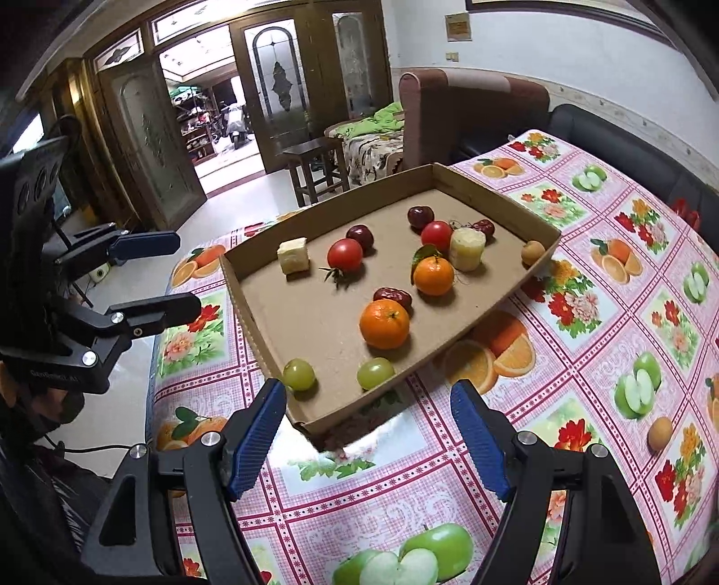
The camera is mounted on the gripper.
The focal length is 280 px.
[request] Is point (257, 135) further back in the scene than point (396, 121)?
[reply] Yes
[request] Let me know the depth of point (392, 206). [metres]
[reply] Its depth is about 0.33 m.
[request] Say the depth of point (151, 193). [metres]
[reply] Its depth is about 1.73 m.
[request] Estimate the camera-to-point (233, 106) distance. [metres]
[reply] Roughly 3.43 m from the viewpoint.
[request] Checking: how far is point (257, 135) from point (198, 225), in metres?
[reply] ~1.16 m
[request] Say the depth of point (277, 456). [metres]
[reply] Its depth is about 0.16 m.
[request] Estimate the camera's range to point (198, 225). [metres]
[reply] The depth is 2.15 m.
